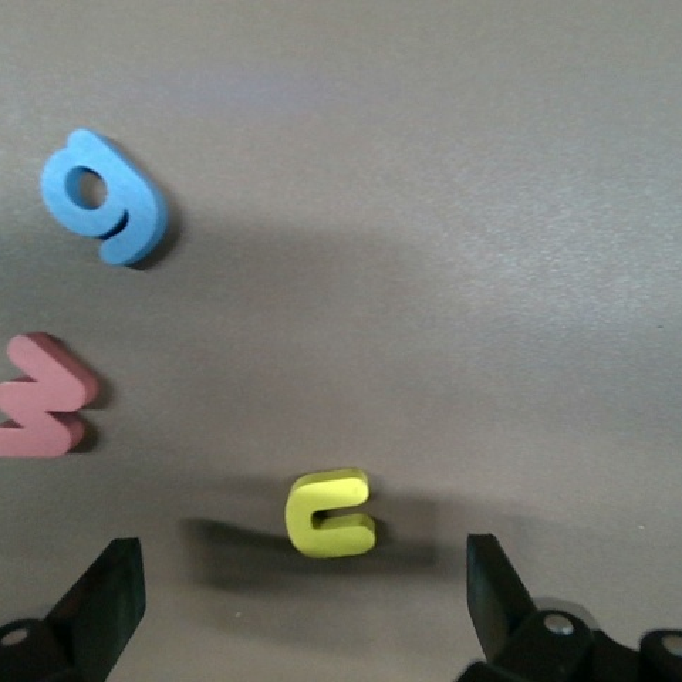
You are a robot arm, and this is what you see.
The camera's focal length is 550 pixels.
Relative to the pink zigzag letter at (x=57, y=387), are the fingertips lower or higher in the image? In the image, the fingertips appear lower than the pink zigzag letter at (x=57, y=387).
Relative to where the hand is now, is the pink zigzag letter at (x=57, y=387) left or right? Left, judging by the image.
